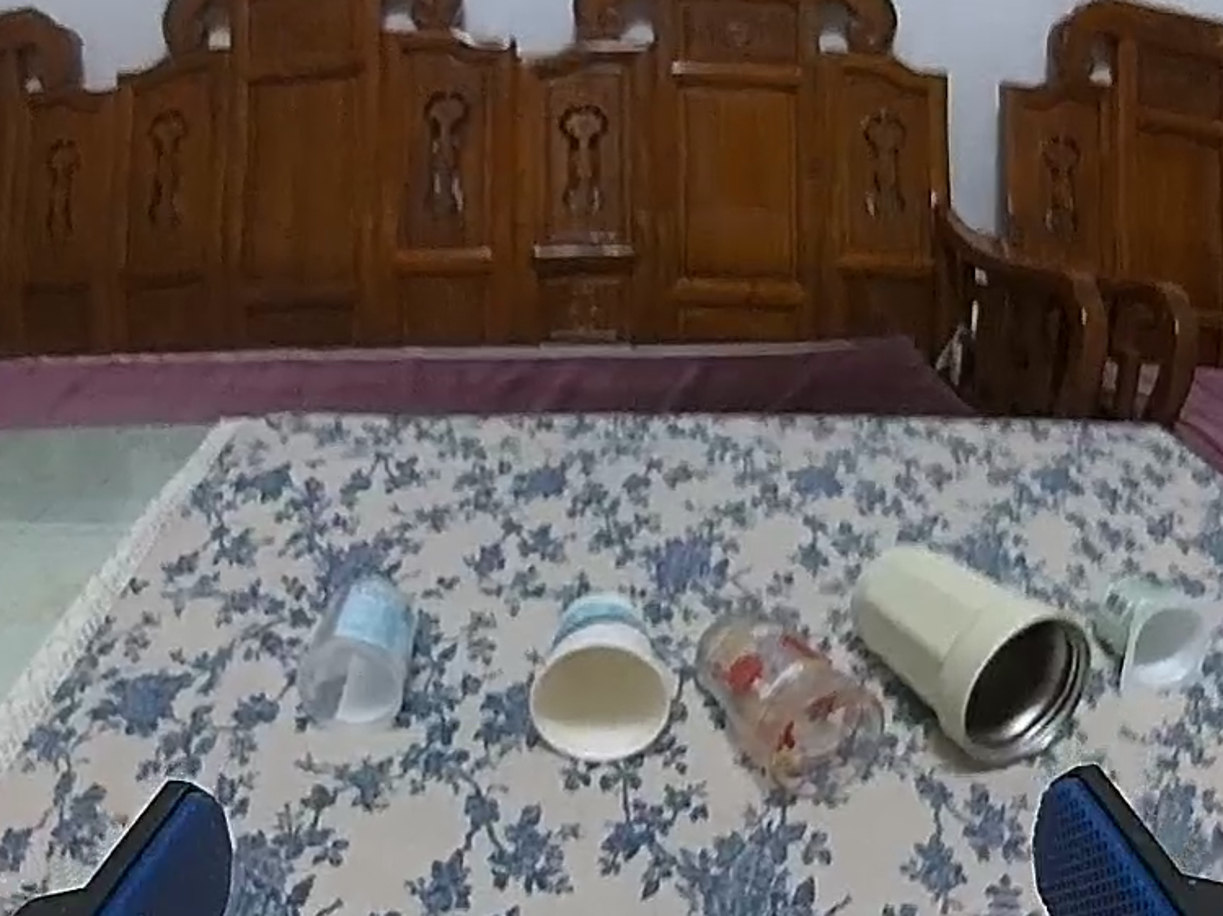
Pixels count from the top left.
Q1. Suppose the camera were aimed squarely at the cream steel-lined tumbler. Which way, left or right, should it pan to center the white paper cup at (x=602, y=683)?
A. left
B. right
A1. A.

Q2. If the cream steel-lined tumbler is nudged a bit to the right in the camera view, does the horizontal gap between it and the white paper cup at (x=602, y=683) shrink?
A. no
B. yes
A2. A.

